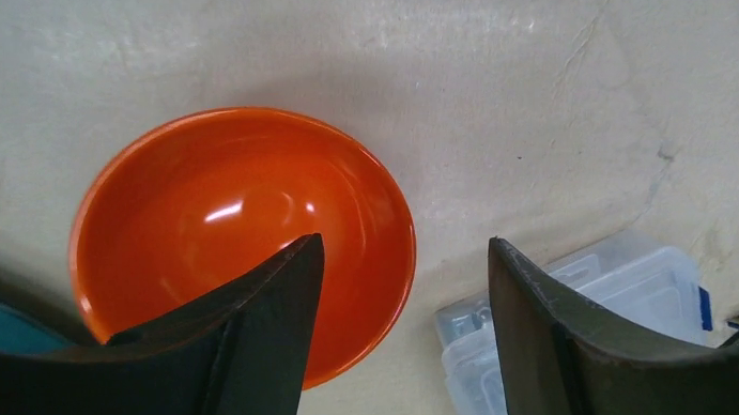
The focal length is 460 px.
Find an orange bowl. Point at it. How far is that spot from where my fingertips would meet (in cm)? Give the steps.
Where the fingertips would meet: pixel (404, 244), depth ≈ 14.8 cm
Orange bowl: pixel (241, 230), depth ≈ 18.6 cm
Forward = object depth - fingertip depth = 18.6 - 14.8 = 3.8 cm
Right of the fingertips ≈ -6.8 cm
Down from the fingertips ≈ 0.1 cm
Distance = √(forward² + right² + down²) = √(3.8² + (-6.8)² + 0.1²) = 7.8 cm
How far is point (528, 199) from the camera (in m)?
0.24
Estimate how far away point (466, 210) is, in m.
0.24
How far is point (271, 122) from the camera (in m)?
0.15
